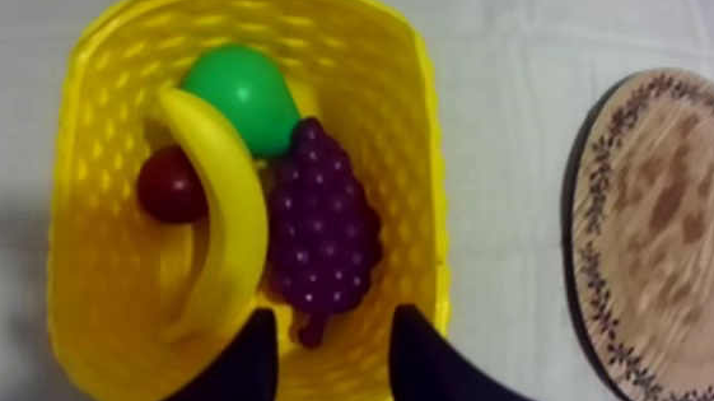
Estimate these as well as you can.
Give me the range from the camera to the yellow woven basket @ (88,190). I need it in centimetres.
23.6cm

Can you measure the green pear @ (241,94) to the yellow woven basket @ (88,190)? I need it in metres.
0.098m

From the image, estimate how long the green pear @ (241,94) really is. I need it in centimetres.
6.8cm

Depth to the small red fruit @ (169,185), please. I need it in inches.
10.7in

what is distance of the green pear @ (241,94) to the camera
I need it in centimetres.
26.7cm

